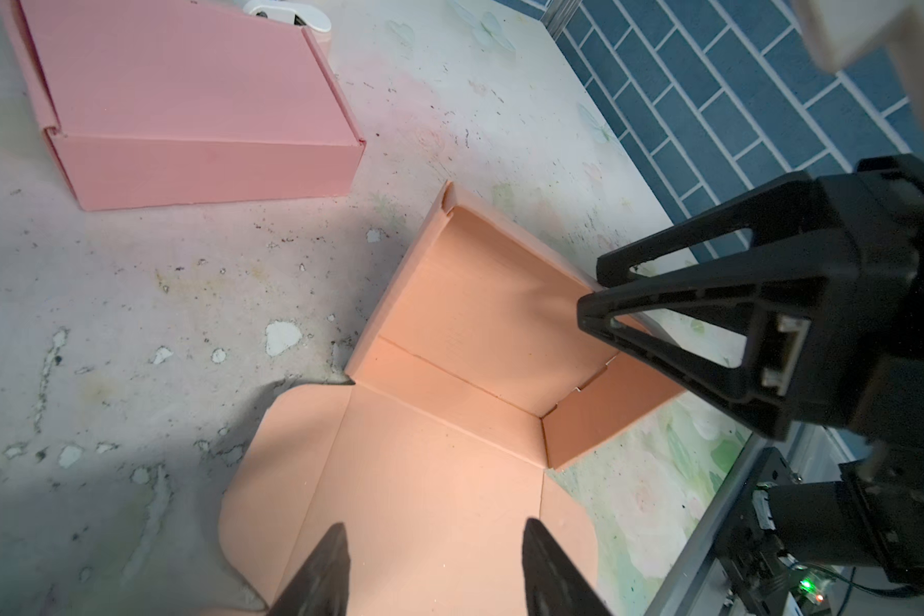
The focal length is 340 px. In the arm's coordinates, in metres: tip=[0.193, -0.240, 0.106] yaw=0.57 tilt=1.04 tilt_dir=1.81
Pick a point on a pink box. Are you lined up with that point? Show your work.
Pink box: at (187, 97)
Going straight down, the gripper lands at: (330, 537)
Error right in the image: about -0.111 m
Error up in the image: about 0.189 m
Image right, in the arm's axes = (cos(yaw), sin(yaw)) = (cos(0.57), sin(0.57)) = (0.842, 0.540)
Image up, in the arm's axes = (-sin(yaw), cos(yaw)) = (-0.540, 0.842)
Move = error right * image right + error up * image up = -0.111 * (0.842, 0.540) + 0.189 * (-0.540, 0.842) = (-0.196, 0.099) m
Goal = tip + move = (0.193, -0.240) + (-0.196, 0.099) = (-0.003, -0.141) m
Length of the move = sqrt((-0.196)^2 + 0.099^2) = 0.220 m
Lined up (within 0.02 m)? 0.220 >= 0.02, so no
